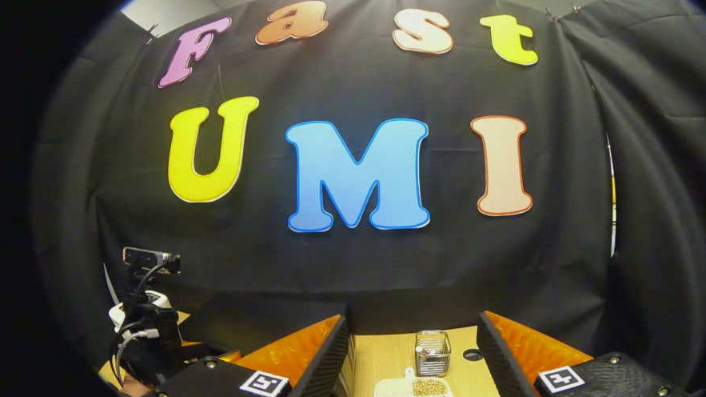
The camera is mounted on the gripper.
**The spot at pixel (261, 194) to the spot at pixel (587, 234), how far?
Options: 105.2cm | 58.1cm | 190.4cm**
105.2cm

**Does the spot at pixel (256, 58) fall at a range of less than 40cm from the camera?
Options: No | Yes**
No

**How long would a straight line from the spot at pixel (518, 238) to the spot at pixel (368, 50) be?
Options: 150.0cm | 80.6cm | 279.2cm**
80.6cm

